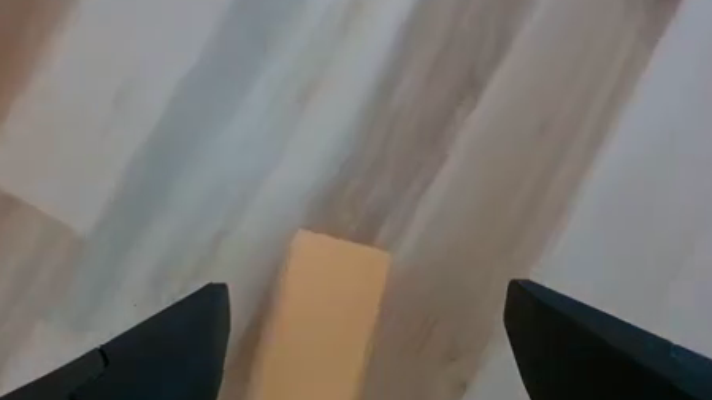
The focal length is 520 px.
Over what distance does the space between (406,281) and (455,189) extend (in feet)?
0.112

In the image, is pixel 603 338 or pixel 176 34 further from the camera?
pixel 176 34

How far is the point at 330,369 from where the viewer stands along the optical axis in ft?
0.503

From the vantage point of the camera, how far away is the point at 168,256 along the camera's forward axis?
0.531ft

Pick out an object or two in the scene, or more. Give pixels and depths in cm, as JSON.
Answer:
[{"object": "pale orange block", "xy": [317, 340], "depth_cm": 15.4}]

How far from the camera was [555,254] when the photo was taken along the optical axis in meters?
0.173

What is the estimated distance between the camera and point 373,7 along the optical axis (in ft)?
0.573

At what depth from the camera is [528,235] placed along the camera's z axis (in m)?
0.173

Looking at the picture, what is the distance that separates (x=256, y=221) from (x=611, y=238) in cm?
11.7

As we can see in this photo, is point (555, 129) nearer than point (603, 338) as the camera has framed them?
No

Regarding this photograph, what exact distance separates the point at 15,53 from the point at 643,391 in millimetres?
192

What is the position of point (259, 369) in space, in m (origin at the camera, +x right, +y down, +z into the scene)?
(-0.029, 0.051, 0.152)

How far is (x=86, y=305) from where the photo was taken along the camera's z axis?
158mm

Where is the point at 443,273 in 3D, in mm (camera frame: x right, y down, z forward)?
(28, 24, 169)

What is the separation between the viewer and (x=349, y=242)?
0.547ft

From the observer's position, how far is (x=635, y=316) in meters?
0.174

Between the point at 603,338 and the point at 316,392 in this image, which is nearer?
the point at 603,338

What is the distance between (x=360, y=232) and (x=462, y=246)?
34mm
